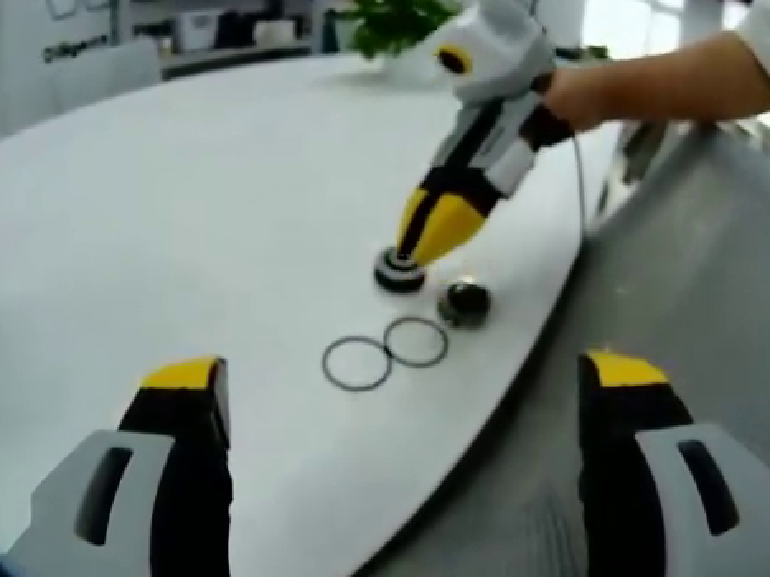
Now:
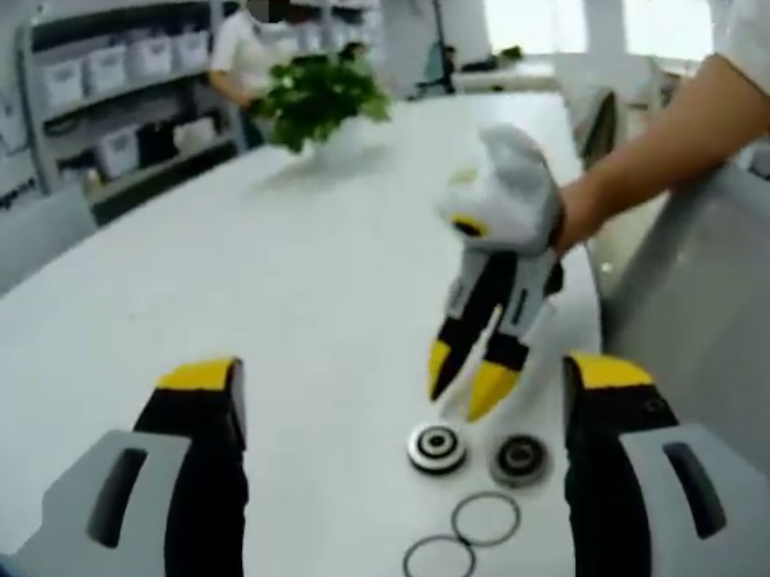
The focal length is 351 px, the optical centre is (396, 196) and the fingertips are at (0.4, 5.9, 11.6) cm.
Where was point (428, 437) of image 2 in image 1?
[396, 251]
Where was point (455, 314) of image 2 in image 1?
[440, 162]
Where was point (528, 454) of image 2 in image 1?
[477, 302]
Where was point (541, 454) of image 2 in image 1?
[489, 304]
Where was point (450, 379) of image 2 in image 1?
[421, 220]
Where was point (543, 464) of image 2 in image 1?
[488, 312]
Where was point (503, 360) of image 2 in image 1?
[467, 193]
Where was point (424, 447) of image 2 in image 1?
[389, 257]
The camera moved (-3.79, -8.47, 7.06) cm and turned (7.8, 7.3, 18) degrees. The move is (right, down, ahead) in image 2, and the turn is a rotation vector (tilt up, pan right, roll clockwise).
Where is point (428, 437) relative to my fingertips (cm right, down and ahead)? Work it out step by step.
Match in image 1: (396, 251)
Lens distortion: too large to triangulate
Estimated depth ~ 20.8 cm
Right of the camera ~ 2.3 cm
Down from the camera ~ 17.2 cm
From the fingertips = (right, down, depth) - fingertips = (2.3, 17.2, 20.8) - (0.4, 5.9, 11.6) = (1.9, 11.3, 9.2) cm
Between the fingers? no
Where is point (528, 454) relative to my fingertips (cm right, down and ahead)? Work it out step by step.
Match in image 1: (477, 302)
Lens distortion: too large to triangulate
Estimated depth ~ 17.9 cm
Right of the camera ~ 9.0 cm
Down from the camera ~ 17.5 cm
From the fingertips = (right, down, depth) - fingertips = (9.0, 17.5, 17.9) - (0.4, 5.9, 11.6) = (8.6, 11.6, 6.3) cm
Between the fingers? no
